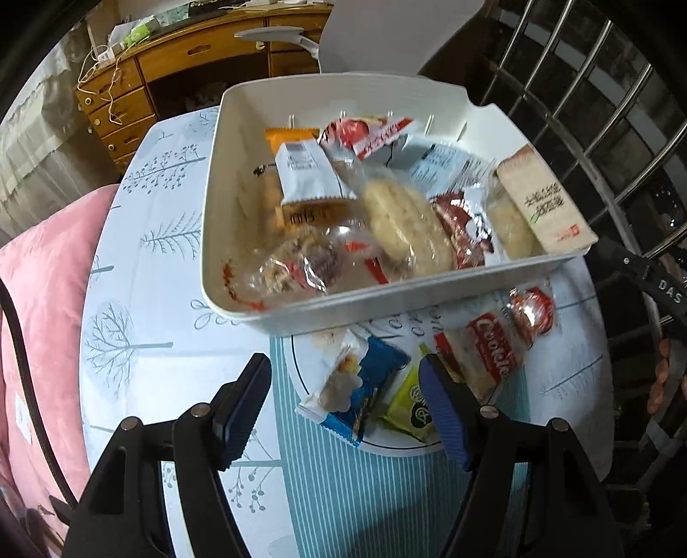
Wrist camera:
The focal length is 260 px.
The distance between the camera and the point at (445, 314) comes out to 0.222m.
The camera is separated from the point at (433, 267) by 0.176m.
The estimated distance from the point at (445, 314) to the point at (389, 93) is 0.253m.
distance from the point at (433, 267) to the point at (170, 322) is roughly 0.219m
From the look of it, the point at (389, 361) is 0.191m from the camera.
Of the point at (385, 399) and the point at (389, 93), nearest the camera position is the point at (385, 399).
The point at (385, 399) and the point at (495, 364) are 0.100m apart.
